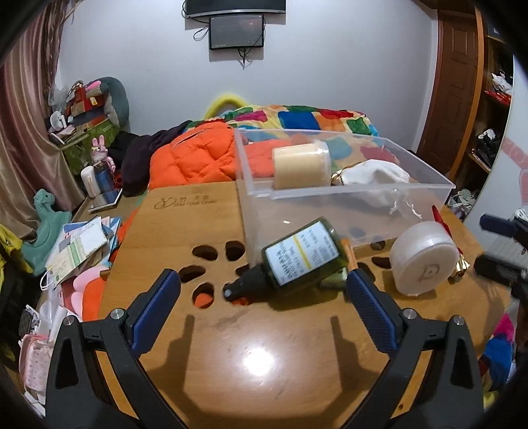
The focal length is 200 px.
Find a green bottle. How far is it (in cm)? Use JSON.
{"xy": [303, 258], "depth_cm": 12.4}
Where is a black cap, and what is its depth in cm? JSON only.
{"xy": [253, 286], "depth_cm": 14.0}
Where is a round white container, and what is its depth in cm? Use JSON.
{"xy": [424, 255], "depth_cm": 11.4}
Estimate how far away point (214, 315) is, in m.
0.135
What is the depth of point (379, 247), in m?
0.193
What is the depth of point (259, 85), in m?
1.405
